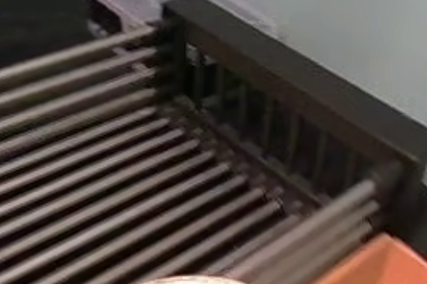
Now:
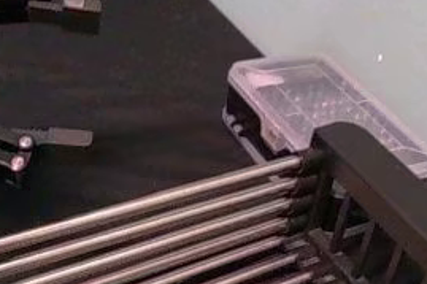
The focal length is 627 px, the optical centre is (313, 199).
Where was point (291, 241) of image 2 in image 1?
[162, 110]
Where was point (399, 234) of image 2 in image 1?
[242, 70]
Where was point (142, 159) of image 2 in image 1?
hidden
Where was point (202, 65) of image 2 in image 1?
out of view
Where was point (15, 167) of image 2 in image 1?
out of view
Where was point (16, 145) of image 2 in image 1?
out of view
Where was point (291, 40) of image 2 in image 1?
out of view
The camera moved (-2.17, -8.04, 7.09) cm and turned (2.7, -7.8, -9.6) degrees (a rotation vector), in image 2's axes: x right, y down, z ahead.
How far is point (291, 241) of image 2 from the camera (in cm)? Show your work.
Match in image 1: (162, 110)
Lens distortion: small
With the camera's turn undone = (162, 110) rotated by (-2.7, 7.8, 9.6) degrees = (264, 125)
Shift in y = 125 - 241 = -116 px
Pixels from centre = 125 - 199 = -74 px
Depth = (focal length × move down - pixels from centre × move ahead) / shift = (627 × (-8.04) - (-74) × 7.09) / (-116) = (-5041.08 - (-524.66)) / (-116) = -4516.42 / (-116) = 38.9 cm
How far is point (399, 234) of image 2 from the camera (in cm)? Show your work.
Match in image 1: (242, 70)
Lens distortion: small
With the camera's turn undone = (242, 70) rotated by (-2.7, 7.8, 9.6) degrees = (347, 98)
Shift in y = 98 - 234 = -136 px
Pixels from centre = 98 - 199 = -101 px
Depth = (focal length × move down - pixels from centre × move ahead) / shift = (627 × (-8.04) - (-101) × 7.09) / (-136) = (-5041.08 - (-716.09)) / (-136) = -4324.99 / (-136) = 31.8 cm
